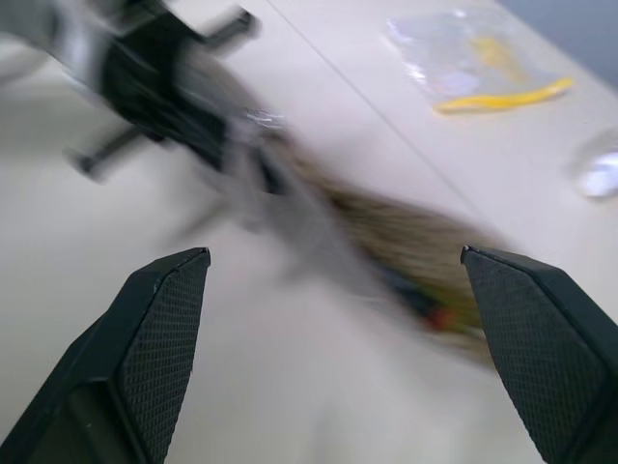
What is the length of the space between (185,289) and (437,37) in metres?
0.519

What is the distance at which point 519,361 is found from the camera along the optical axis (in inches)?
2.99

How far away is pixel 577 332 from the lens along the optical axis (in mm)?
62

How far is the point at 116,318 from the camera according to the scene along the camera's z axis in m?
0.065

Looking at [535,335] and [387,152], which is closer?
[535,335]

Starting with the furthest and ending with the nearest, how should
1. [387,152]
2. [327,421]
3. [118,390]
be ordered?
[387,152] > [327,421] > [118,390]

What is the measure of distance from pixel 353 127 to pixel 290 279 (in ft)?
0.617

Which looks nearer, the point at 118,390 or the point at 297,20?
the point at 118,390

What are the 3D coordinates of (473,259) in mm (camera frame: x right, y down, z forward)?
(44, 7, 98)

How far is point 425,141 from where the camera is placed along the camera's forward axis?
1.261 ft

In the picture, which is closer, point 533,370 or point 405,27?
point 533,370

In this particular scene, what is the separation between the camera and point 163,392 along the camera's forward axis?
70 mm

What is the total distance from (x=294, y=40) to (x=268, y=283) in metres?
0.309

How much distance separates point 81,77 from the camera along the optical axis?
18.3 cm

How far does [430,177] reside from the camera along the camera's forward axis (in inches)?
14.01

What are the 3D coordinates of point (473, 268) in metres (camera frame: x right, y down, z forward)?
(0.044, 0.009, 0.098)

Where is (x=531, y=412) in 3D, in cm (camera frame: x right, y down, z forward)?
(4.4, 3.5, 7.2)

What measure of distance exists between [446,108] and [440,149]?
0.210 feet

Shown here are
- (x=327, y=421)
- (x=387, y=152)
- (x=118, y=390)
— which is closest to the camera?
(x=118, y=390)

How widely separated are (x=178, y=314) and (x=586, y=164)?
49.3 centimetres

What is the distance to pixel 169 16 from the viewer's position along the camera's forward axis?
17.7cm

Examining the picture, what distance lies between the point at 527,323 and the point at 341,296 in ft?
0.593

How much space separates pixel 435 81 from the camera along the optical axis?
1.433ft
